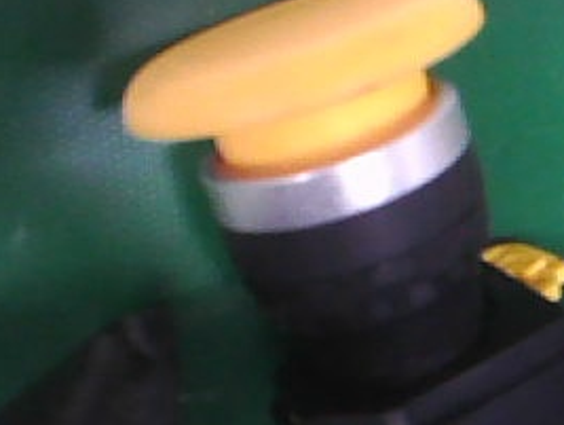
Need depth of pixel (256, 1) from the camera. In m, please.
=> It's about 0.121 metres away.
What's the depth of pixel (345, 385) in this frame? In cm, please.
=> Maybe 11.7 centimetres.
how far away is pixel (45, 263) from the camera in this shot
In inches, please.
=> That's 4.8 inches.
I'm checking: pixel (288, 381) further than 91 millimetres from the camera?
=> yes
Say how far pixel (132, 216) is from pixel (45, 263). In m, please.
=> Around 0.010 metres.
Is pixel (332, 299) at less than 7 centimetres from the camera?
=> no
